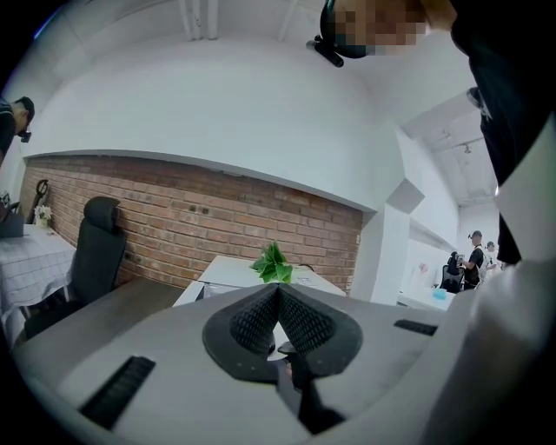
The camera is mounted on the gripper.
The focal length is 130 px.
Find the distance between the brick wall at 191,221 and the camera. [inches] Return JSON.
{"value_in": 22.8}
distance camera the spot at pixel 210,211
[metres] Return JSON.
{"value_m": 0.603}
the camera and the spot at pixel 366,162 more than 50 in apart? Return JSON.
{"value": false}
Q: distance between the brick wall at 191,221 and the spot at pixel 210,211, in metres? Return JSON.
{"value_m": 0.108}
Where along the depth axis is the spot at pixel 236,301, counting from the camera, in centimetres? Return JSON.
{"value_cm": 7.6}
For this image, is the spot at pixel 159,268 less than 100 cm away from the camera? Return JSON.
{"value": true}
